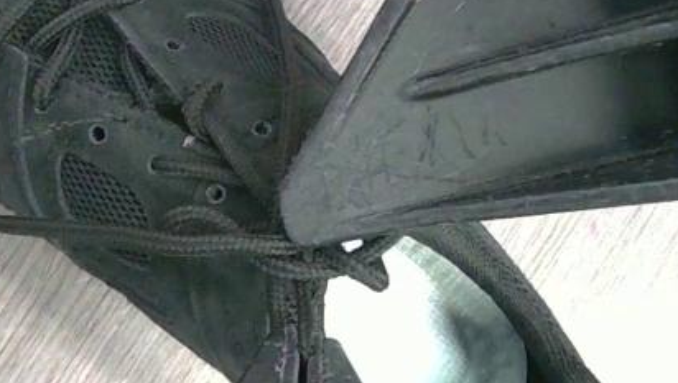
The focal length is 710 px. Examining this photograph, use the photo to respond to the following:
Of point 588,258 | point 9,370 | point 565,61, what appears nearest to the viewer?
point 565,61

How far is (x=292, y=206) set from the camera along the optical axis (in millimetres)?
135

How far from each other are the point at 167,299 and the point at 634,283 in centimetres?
22.6

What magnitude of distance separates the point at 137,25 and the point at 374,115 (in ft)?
0.232

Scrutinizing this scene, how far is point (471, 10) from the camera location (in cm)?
11.8

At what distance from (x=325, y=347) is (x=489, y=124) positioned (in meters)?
0.048

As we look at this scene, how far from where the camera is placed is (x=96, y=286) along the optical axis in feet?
0.772

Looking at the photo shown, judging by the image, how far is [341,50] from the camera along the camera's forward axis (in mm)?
265

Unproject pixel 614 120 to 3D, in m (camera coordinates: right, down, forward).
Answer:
(0.044, -0.011, 0.118)

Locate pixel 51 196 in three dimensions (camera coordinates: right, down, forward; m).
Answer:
(-0.069, 0.001, 0.168)

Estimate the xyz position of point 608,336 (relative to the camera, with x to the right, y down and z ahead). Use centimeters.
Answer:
(11.7, 6.4, 31.0)

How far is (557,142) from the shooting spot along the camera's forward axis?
121 millimetres

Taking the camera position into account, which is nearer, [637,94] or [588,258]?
[637,94]

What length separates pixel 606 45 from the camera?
106 mm

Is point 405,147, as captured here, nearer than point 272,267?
Yes

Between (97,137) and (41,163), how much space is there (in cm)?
1.6

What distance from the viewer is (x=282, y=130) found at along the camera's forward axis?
0.542 feet

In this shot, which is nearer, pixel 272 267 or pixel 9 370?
pixel 272 267

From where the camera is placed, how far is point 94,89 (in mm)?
164

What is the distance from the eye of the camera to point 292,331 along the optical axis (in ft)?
0.451

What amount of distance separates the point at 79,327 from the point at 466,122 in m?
0.165

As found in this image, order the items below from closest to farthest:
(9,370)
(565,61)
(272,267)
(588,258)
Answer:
(565,61) < (272,267) < (9,370) < (588,258)

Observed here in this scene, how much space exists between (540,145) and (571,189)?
11mm
